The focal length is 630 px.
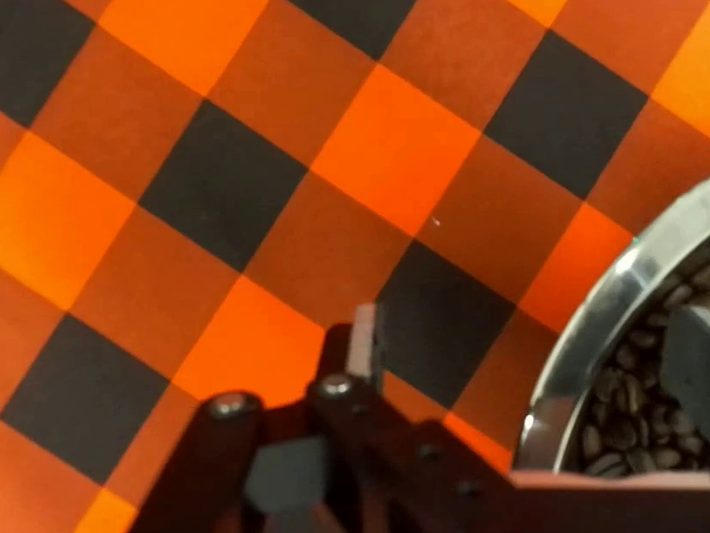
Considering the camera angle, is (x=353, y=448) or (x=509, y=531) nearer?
(x=509, y=531)

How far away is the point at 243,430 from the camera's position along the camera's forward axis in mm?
107

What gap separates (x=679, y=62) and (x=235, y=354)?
172 mm

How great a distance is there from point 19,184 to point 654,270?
18.9 cm

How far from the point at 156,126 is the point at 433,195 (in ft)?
0.298

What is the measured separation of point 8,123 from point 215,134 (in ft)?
0.214

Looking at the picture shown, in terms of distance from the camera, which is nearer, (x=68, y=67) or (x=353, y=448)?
(x=353, y=448)

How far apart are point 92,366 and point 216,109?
0.091 metres

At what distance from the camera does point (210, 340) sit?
0.681 ft

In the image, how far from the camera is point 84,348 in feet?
0.689

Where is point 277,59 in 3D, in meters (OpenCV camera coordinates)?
(-0.025, -0.066, 0.204)

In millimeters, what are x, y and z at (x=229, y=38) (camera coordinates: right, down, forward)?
(-39, -73, 205)

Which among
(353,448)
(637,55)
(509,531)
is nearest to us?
(509,531)

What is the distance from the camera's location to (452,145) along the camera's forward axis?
0.202 meters

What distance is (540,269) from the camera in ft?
0.660

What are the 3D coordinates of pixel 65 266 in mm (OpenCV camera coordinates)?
(-91, 0, 209)

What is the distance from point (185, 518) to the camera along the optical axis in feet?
0.289

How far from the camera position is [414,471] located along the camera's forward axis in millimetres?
92

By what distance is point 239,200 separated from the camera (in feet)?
0.676

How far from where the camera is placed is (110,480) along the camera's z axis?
21.1 centimetres

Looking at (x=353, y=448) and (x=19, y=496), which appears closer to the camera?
(x=353, y=448)

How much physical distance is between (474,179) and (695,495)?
127 millimetres

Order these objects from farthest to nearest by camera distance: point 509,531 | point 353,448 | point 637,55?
point 637,55
point 353,448
point 509,531
